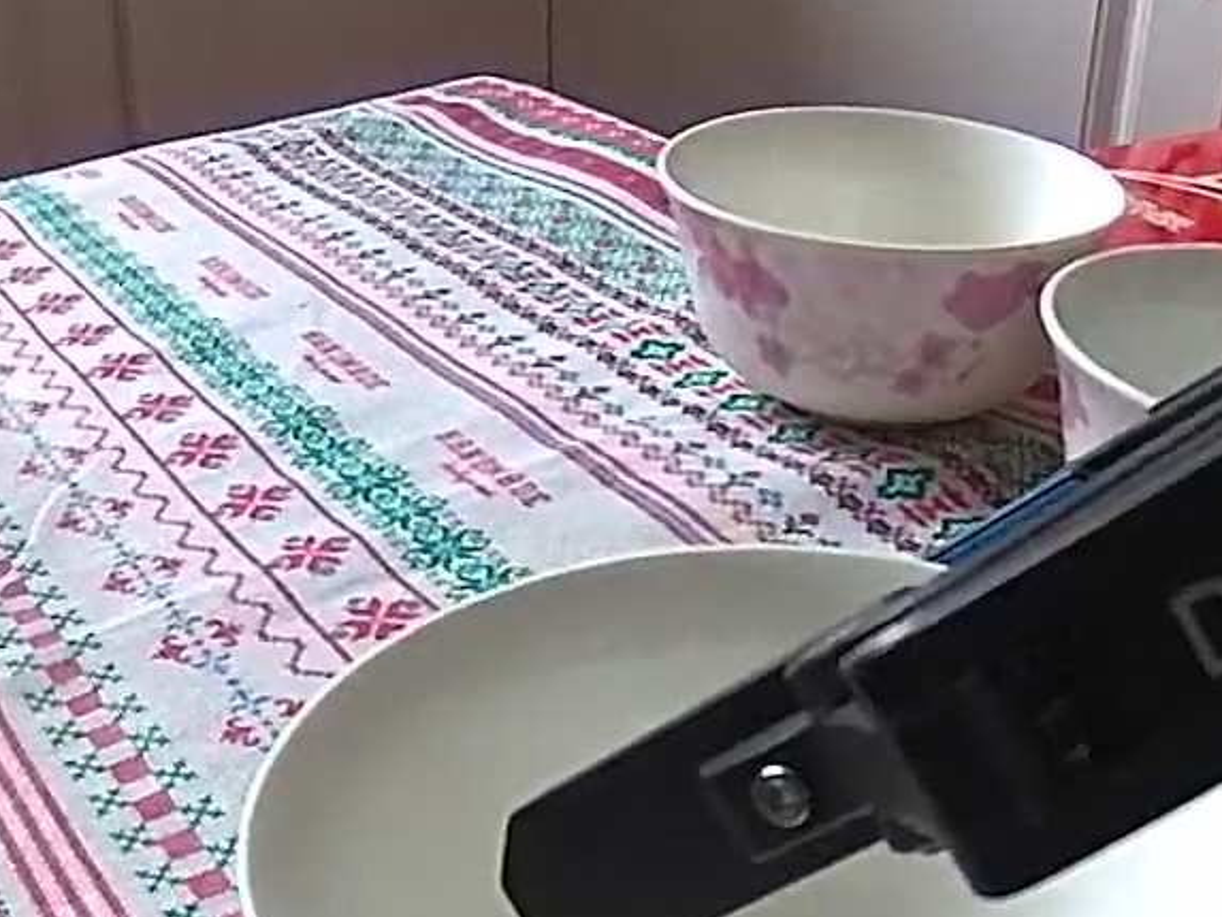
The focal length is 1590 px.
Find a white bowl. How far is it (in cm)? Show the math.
Location: (869, 261)
Endpoints: (687, 266), (1056, 266)
Span in the image = 1056 - 687 = 369 px
Actual span ≈ 8.1 cm
Distance from the camera = focal length * actual span / span in the image = 1590 * 8.1 / 369 = 34.9 cm
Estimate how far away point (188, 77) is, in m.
1.052
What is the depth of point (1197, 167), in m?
0.592
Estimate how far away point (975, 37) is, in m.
0.941
